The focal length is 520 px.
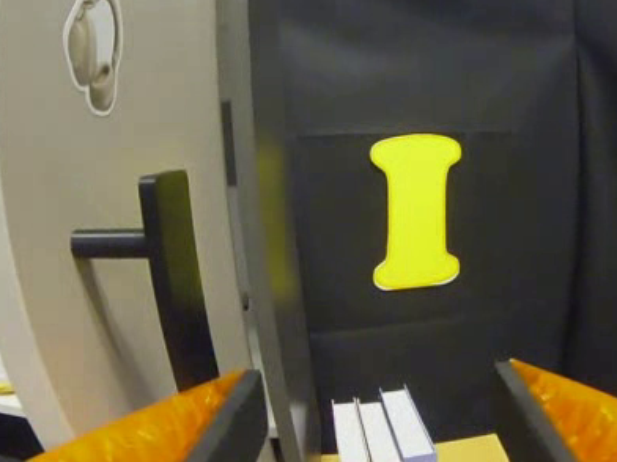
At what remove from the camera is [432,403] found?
1.001 meters

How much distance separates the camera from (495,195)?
88.7 centimetres

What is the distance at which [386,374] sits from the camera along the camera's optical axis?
96.6cm

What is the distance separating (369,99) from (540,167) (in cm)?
36.5

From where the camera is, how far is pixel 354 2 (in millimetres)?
785

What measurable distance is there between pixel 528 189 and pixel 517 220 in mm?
72

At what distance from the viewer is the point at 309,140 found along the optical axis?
0.835 m

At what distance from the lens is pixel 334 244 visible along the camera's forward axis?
2.905 ft

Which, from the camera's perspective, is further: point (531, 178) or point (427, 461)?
point (531, 178)

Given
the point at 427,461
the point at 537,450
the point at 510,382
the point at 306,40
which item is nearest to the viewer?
the point at 537,450

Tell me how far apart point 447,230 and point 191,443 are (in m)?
0.834

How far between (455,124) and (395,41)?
20.1 centimetres

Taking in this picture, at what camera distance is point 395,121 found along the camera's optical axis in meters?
0.840

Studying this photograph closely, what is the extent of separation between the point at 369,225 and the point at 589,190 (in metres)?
0.444

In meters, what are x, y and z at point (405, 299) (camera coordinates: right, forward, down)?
(0.178, 0.926, 0.149)

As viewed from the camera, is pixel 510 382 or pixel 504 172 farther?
pixel 504 172

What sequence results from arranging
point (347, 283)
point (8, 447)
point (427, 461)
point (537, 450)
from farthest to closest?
1. point (347, 283)
2. point (8, 447)
3. point (427, 461)
4. point (537, 450)

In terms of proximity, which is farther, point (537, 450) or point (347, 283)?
point (347, 283)

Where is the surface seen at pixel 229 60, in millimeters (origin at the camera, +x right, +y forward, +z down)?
(-58, 329, -133)

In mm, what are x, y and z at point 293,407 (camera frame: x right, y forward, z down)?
(-16, 416, 176)

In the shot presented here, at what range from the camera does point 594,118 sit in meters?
0.835

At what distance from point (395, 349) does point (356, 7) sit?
2.392 ft

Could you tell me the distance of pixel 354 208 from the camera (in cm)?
87.3
